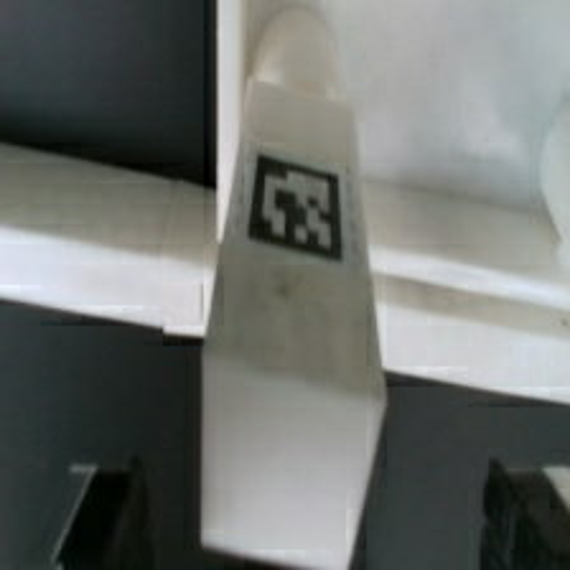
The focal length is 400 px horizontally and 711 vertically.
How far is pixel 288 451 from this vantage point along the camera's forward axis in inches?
3.09

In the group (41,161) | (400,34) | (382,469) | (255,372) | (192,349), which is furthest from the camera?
(382,469)

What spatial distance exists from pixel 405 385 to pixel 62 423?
0.652 feet

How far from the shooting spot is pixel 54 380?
0.224m

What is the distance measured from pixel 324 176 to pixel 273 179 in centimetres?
1.4

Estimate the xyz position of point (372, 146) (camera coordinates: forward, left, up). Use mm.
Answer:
(164, -34, 31)

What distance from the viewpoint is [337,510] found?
84 mm

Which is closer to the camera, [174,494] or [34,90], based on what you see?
[34,90]

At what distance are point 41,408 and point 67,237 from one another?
11.1cm

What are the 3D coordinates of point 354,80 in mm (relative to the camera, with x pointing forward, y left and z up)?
(154, -25, 43)

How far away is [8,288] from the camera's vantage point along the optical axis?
6.24 inches

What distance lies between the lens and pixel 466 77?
153 mm

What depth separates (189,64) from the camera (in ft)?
0.519

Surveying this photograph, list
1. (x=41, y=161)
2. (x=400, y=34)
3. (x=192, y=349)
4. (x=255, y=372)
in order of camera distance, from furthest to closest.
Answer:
(x=192, y=349) → (x=41, y=161) → (x=400, y=34) → (x=255, y=372)

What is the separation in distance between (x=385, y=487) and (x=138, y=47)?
7.90 inches

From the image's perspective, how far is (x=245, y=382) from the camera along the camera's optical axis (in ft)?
0.240

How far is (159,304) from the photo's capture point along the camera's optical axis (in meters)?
0.161

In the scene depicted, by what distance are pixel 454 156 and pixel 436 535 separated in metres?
0.171

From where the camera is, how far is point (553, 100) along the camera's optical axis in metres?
0.156

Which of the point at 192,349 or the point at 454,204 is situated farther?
the point at 192,349

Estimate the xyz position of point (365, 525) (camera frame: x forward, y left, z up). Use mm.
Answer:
(273, -52, -93)

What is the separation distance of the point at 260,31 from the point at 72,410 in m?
0.170

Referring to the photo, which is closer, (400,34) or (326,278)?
(326,278)
